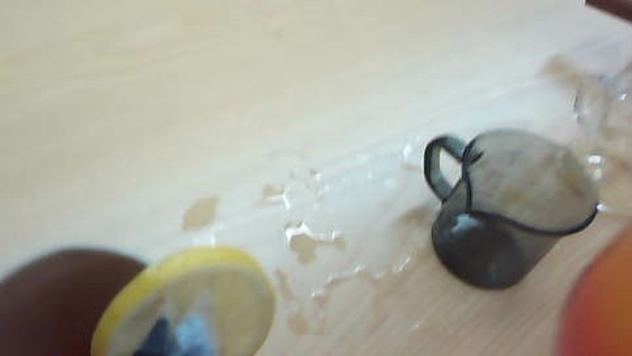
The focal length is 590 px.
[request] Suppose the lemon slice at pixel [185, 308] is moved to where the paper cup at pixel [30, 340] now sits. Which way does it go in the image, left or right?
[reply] Left.
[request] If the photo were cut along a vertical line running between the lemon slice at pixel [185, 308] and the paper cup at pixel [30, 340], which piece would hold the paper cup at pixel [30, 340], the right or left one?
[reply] Left.
